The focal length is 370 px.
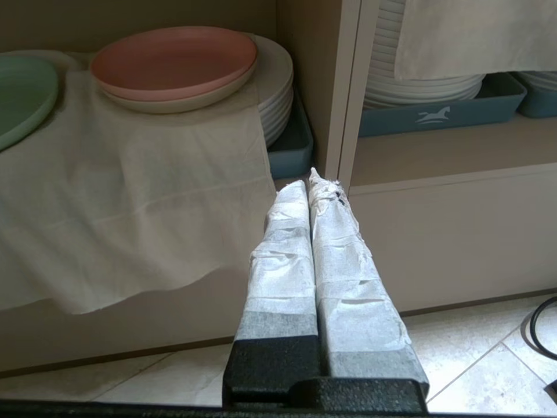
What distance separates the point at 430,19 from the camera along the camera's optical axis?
375mm

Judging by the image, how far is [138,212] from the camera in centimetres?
38.4

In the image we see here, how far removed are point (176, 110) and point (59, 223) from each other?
0.549 feet

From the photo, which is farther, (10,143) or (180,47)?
(180,47)

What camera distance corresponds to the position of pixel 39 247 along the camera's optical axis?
15.27 inches

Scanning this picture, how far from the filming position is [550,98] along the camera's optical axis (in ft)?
1.527

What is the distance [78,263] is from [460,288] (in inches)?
23.34

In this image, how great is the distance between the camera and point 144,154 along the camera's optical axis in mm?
368

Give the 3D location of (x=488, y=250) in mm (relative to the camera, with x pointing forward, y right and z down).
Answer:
(549, 312, 62)

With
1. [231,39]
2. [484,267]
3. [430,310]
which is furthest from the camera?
[430,310]

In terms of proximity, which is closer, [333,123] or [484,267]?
[333,123]

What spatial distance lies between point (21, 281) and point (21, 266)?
24mm

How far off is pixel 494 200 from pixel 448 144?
9.1cm

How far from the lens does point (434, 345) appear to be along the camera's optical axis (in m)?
0.704

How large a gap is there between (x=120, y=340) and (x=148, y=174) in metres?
0.389

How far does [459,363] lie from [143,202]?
2.078 feet

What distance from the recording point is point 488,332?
71.4cm

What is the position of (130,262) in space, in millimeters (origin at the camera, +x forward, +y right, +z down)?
(406, -162, 58)

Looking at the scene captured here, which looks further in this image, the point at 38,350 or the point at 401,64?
the point at 38,350

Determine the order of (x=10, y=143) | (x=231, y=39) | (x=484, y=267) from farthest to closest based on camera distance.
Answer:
1. (x=484, y=267)
2. (x=231, y=39)
3. (x=10, y=143)

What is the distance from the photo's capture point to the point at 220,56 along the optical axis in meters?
0.455

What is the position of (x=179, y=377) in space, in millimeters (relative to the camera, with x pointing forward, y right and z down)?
(676, -181, 309)

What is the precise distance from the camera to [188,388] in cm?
66.9
